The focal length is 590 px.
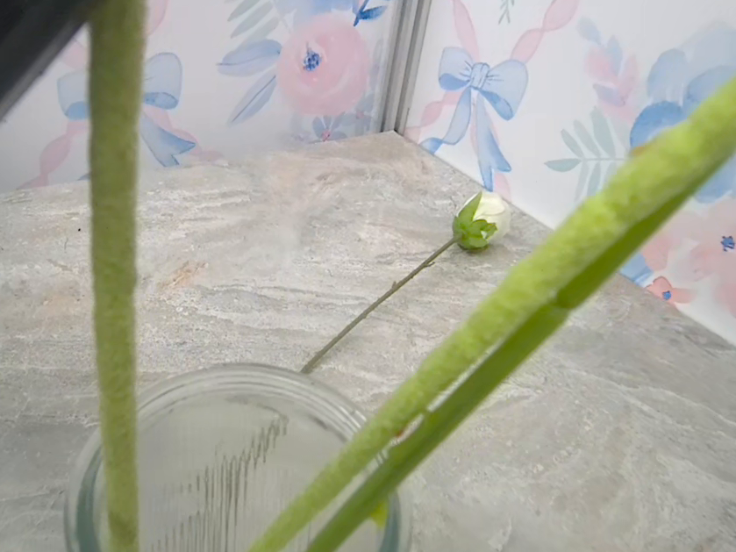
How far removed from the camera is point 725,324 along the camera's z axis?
595 mm

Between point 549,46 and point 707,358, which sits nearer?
point 707,358

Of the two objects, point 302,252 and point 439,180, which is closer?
point 302,252

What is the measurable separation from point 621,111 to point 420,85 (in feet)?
0.957

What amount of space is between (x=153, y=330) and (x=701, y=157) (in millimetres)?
420

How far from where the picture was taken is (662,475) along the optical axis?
42.2cm

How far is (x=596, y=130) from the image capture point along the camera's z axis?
66.4 cm

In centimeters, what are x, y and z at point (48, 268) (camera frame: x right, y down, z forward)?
(-27.9, -0.6, 47.7)

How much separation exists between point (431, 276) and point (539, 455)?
0.201 metres

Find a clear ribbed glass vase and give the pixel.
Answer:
(76, 540)

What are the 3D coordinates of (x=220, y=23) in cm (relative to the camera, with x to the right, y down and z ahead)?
(-17.6, -27.4, 68.1)

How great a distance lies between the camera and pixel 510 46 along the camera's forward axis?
0.731m

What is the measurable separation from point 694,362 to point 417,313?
0.752 ft

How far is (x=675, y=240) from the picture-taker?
2.033 feet

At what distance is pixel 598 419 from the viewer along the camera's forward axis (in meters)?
0.453

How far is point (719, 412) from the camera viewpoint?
0.485m

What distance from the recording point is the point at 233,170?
68.1 centimetres
